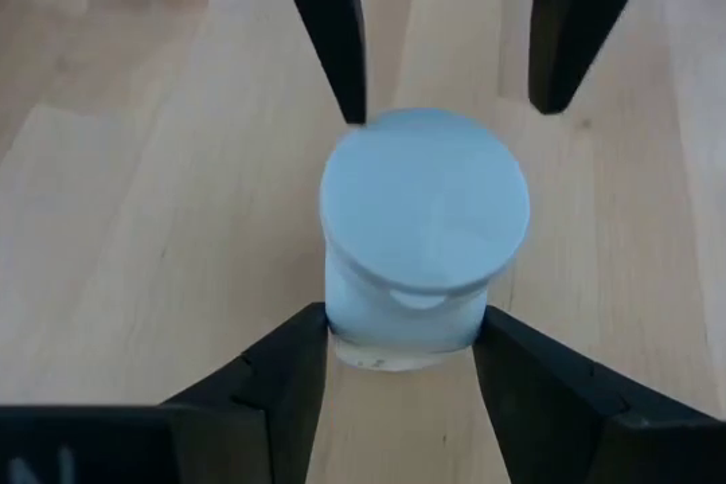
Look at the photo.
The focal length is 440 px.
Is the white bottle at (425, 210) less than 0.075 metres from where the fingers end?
Yes
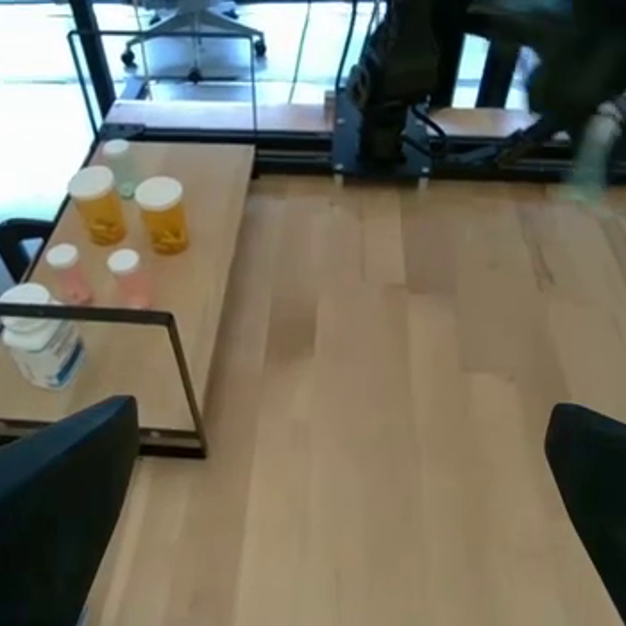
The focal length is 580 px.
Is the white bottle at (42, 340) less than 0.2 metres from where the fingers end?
No
